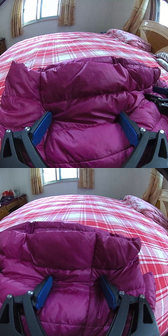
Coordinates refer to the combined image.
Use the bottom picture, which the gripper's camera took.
Who's closer to the camera, point [127, 205] or point [110, 276]?
a: point [127, 205] b: point [110, 276]
b
i need the depth for point [16, 239]
a: 2.7 inches b: 4.0 inches c: 5.9 inches
b
Please give distance of point [71, 292] from point [30, 259].
a: 5.4 inches b: 3.3 inches c: 8.7 inches
b
Depth estimate for point [71, 292], please.
a: 4.0 inches b: 2.5 inches
a
